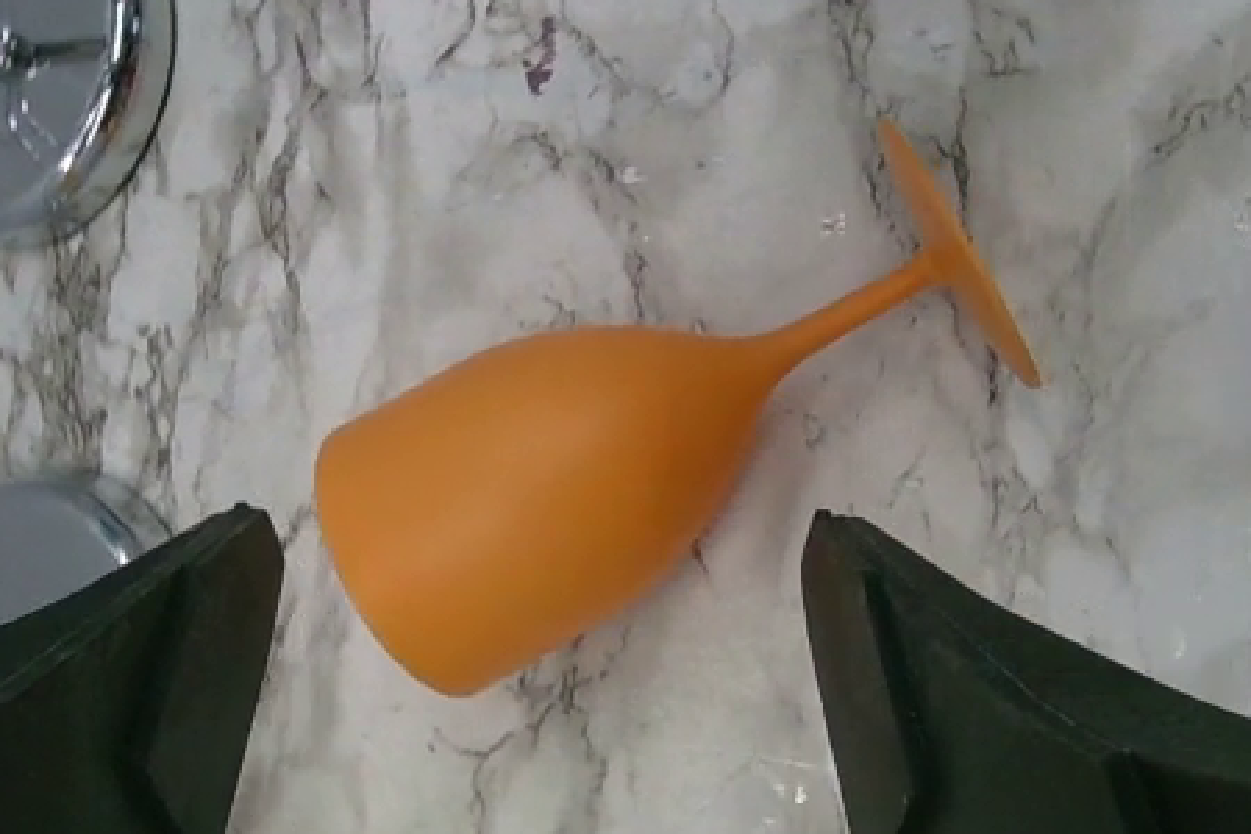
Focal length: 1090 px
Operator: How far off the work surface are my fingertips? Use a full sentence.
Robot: The fingertips are 17.5 cm off the work surface.
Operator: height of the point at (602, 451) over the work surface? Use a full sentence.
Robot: Relative to the work surface, the height of the point at (602, 451) is 6.7 cm.
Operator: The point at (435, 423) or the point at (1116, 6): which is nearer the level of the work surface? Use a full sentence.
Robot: The one that's lower is the point at (1116, 6).
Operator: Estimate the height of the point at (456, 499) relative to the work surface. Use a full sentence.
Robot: Relative to the work surface, the height of the point at (456, 499) is 7.7 cm.
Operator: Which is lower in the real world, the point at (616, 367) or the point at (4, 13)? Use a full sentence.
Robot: Of the point at (616, 367) and the point at (4, 13), the point at (4, 13) is lower.
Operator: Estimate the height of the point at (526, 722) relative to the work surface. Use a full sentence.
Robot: Relative to the work surface, the height of the point at (526, 722) is 0.0 cm.
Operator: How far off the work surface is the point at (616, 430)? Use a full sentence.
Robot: Relative to the work surface, the height of the point at (616, 430) is 6.5 cm.
